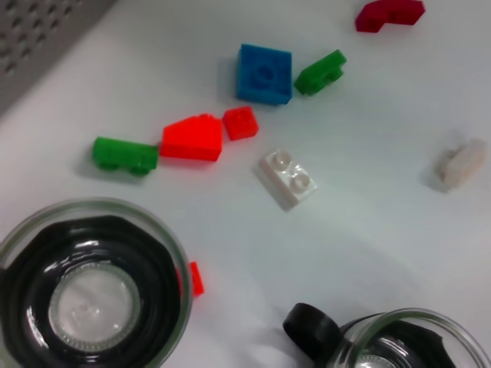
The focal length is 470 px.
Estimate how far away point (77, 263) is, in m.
0.211
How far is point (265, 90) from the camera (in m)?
0.272
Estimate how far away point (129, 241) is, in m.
0.207
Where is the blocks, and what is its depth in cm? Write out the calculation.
Pixel: (265, 73)
Opposite edges: (261, 103), (269, 48)
Size in the image = √((269 − 261)² + (103 − 48)²) = 56 px
Real size ≈ 3.4 cm
Depth = focal length × real size / size in the image = 470 × 3.4 / 56 = 28.5 cm
